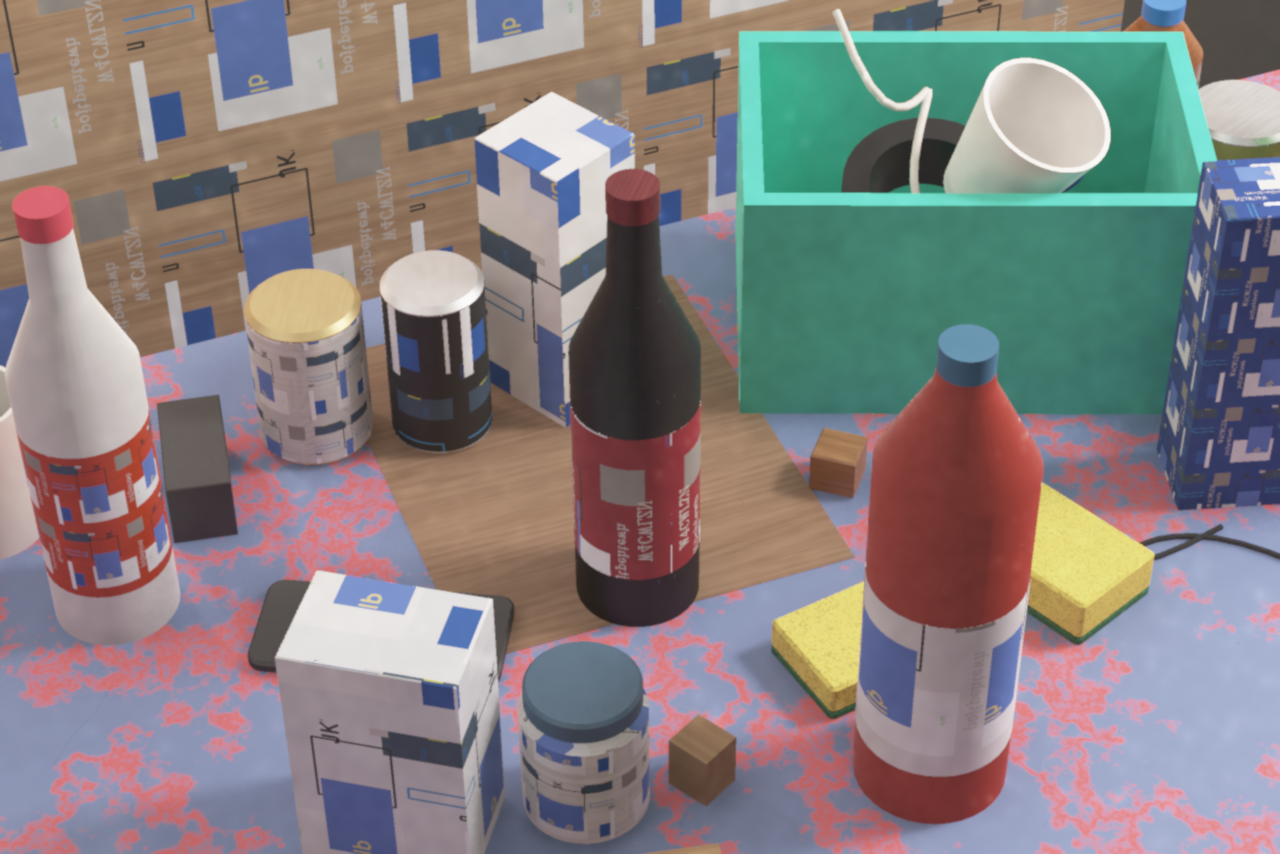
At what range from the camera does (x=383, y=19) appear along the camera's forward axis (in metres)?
2.12

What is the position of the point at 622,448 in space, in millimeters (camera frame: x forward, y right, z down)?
(1496, -10, 12)

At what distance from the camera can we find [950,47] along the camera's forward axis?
177.1 cm

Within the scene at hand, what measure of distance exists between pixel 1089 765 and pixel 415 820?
1.277ft

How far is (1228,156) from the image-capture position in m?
1.93

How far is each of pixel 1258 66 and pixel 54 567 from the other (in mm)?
2151

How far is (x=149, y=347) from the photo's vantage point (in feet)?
7.30

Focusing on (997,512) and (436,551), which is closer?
(997,512)

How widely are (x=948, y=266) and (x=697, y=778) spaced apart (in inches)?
15.26

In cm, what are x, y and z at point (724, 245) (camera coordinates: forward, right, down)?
(188.1, 6.1, -13.0)

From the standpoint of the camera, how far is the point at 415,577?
1625 millimetres

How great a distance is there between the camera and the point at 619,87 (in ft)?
7.38

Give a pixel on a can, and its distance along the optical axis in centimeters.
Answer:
(437, 351), 165.1 centimeters

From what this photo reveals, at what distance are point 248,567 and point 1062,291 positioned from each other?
1.780 ft

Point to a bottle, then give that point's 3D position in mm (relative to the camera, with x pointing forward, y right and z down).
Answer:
[945, 590], at (1351, 157, 84)

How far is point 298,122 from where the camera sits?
2.14m

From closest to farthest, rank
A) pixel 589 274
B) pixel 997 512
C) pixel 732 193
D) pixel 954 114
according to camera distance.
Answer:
1. pixel 997 512
2. pixel 589 274
3. pixel 954 114
4. pixel 732 193

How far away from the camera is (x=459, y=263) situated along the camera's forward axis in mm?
1665

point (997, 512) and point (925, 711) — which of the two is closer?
point (997, 512)
